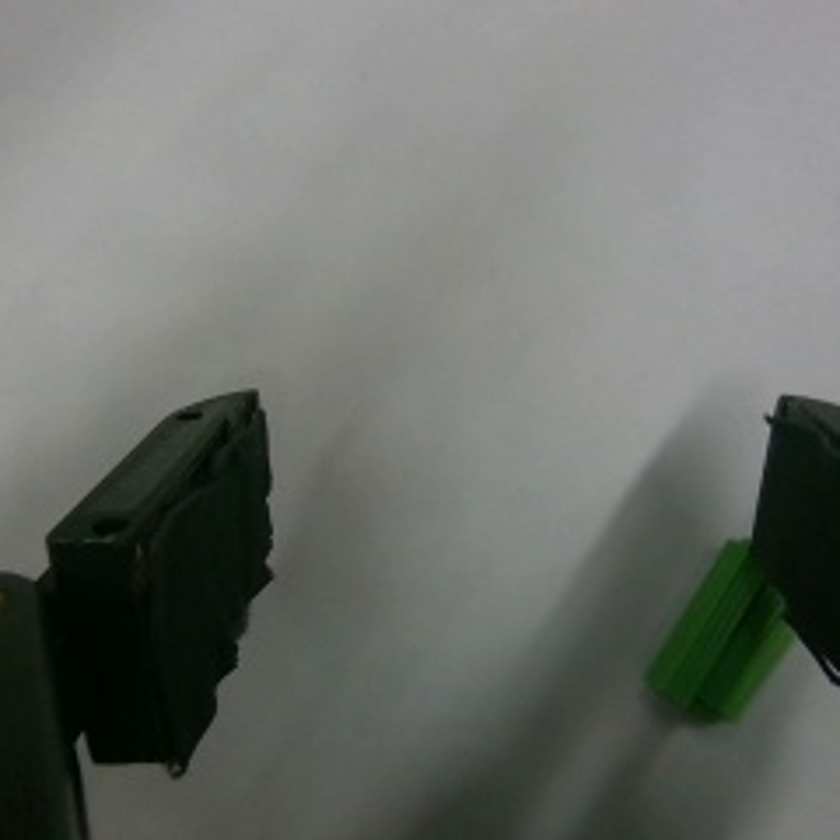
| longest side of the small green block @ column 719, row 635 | 2.2cm |
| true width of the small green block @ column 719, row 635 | 1.4cm |
